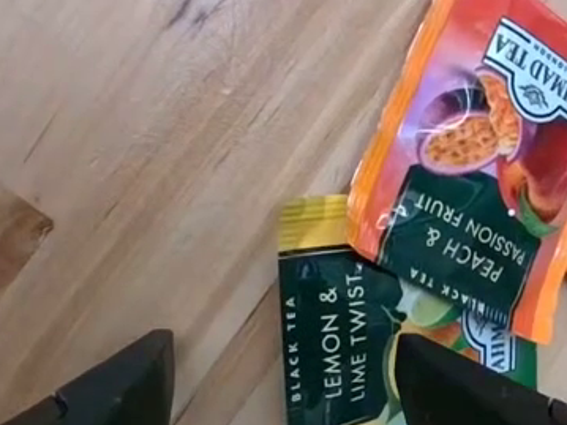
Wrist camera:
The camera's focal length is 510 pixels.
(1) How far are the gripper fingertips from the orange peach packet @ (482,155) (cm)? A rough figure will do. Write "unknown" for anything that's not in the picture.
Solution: I estimate 6 cm.
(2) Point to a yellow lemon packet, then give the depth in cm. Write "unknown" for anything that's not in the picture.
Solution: (348,376), 11 cm
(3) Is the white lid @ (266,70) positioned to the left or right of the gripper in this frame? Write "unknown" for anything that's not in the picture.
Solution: unknown
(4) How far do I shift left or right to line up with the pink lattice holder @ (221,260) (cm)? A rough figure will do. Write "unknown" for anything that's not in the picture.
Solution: unknown
